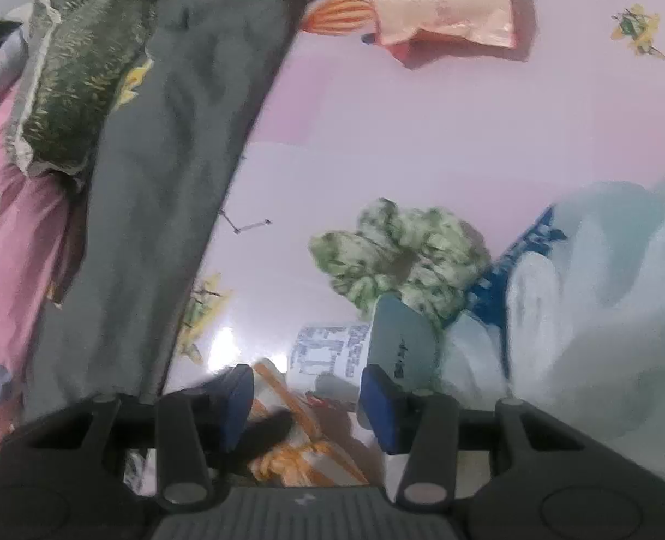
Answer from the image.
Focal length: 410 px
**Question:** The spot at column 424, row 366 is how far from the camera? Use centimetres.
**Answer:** About 19.6cm.

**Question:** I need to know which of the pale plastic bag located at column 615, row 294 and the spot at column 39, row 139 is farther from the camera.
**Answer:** It's the spot at column 39, row 139.

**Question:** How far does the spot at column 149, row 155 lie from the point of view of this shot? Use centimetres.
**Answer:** Depth: 30.7cm.

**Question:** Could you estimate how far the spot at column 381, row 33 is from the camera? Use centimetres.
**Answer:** 27.2cm.

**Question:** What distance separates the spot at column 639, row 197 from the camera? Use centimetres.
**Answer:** About 13.5cm from the camera.

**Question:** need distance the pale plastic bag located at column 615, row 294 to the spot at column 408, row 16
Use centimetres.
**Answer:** I get 24.8cm.

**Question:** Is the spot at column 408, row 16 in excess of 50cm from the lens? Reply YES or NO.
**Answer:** NO

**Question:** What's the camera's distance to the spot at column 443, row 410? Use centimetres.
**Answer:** The camera is 8.6cm from the spot at column 443, row 410.

